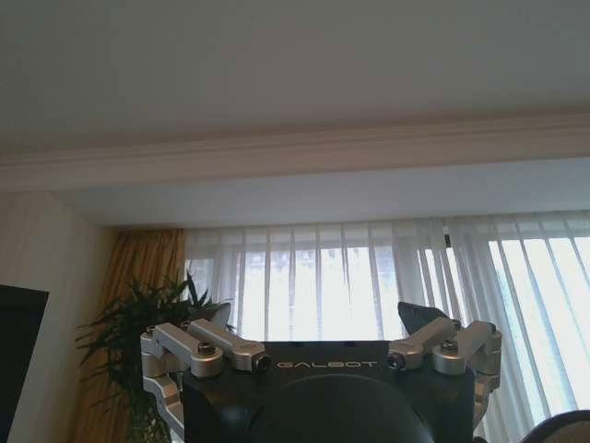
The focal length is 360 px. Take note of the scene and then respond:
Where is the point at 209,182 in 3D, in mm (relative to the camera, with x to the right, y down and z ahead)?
(-474, -234, 1980)

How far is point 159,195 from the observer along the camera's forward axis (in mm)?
2115

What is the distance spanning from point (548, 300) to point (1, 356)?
3087 millimetres

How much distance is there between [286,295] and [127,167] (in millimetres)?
1303

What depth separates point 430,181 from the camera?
2.026m

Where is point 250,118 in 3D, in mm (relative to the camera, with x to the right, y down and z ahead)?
(-239, -548, 1868)

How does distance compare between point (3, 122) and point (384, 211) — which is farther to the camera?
point (384, 211)

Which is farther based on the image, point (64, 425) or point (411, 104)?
point (64, 425)

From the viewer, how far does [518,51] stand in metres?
1.508

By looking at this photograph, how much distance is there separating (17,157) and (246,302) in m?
1.636

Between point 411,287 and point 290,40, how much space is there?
5.852ft

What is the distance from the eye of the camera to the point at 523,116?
6.177 ft

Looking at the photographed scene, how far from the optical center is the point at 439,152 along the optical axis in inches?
74.03

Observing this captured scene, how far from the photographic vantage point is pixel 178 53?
4.830 ft

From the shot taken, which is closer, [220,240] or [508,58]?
[508,58]

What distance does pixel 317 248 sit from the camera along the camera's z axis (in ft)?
8.781

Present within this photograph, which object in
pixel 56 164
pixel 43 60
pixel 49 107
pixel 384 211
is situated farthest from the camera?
pixel 384 211

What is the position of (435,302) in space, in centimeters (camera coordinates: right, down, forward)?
(92.7, 51.4, 241.5)

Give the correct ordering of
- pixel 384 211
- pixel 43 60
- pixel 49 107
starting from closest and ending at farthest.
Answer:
pixel 43 60 → pixel 49 107 → pixel 384 211

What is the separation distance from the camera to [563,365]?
7.301ft

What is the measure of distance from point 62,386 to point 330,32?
236.8 cm

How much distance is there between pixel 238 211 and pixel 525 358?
2.052 m

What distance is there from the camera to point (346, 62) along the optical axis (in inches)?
60.66
